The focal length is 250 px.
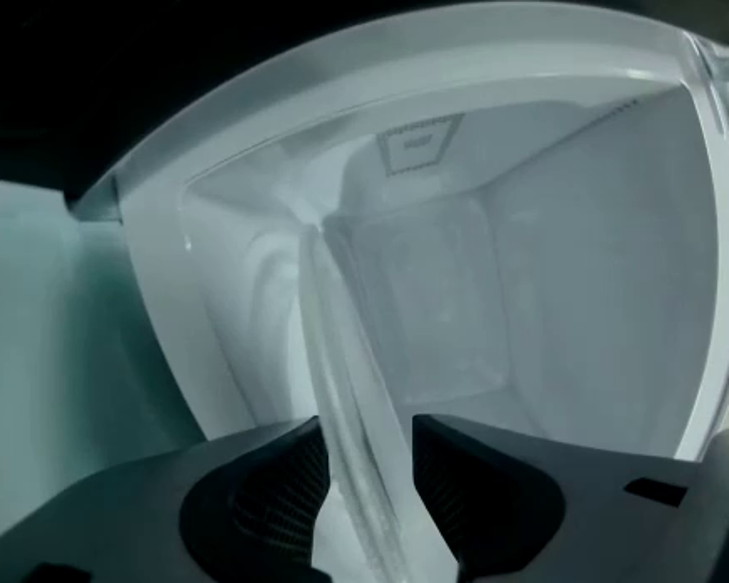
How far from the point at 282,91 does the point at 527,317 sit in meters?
0.285

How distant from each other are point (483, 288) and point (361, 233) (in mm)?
167

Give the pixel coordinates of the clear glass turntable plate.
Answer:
(351, 371)

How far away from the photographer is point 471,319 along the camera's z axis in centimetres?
31.0

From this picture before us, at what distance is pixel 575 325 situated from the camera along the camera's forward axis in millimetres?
170

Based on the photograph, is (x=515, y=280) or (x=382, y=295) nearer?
(x=515, y=280)

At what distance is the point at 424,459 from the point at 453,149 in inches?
7.93

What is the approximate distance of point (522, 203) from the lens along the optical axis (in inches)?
7.93

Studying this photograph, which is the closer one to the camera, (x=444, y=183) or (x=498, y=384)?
(x=444, y=183)

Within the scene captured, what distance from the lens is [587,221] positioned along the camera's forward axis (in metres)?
0.129

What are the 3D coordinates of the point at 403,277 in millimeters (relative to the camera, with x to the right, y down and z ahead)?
(48, -18, 311)

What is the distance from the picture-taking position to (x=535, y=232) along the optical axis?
19.6 centimetres

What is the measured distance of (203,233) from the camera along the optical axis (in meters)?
0.080

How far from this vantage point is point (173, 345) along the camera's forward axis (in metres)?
0.077

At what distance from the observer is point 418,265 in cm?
30.6

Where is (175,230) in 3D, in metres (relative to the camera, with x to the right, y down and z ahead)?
(-0.060, -0.019, 0.068)

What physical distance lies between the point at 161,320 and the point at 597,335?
9.98 inches

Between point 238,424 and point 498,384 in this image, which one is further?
point 498,384
